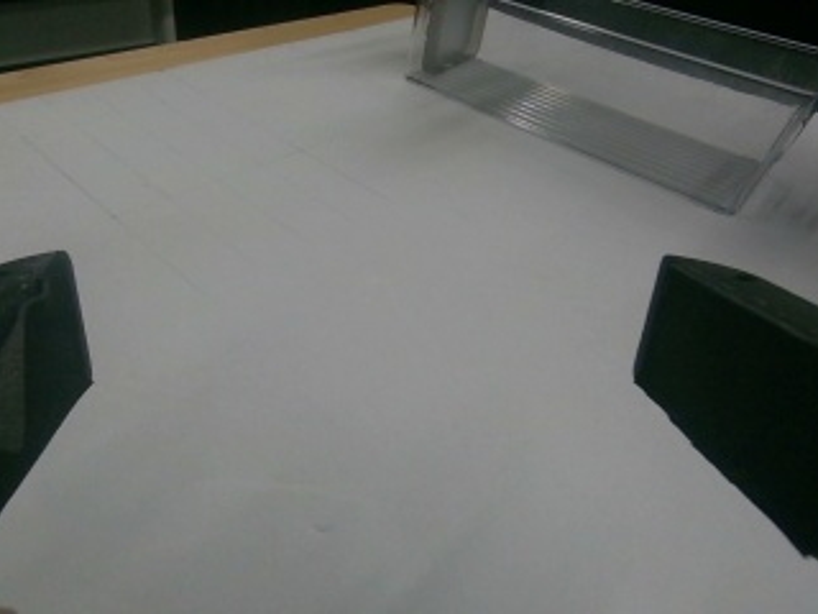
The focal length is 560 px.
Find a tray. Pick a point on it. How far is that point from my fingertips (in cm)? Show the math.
Where the fingertips would meet: pixel (359, 283), depth ≈ 10.8 cm
Tray: pixel (622, 121), depth ≈ 42.4 cm
Ahead = object depth - fingertip depth = 42.4 - 10.8 = 31.6 cm
Right of the fingertips ≈ 21.6 cm
Down from the fingertips ≈ -13.8 cm
Straight-line distance = √(ahead² + right² + down²) = √(31.6² + 21.6² + (-13.8)²) = 40.7 cm
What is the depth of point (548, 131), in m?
0.391
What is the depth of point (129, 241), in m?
0.255
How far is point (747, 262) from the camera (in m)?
0.295
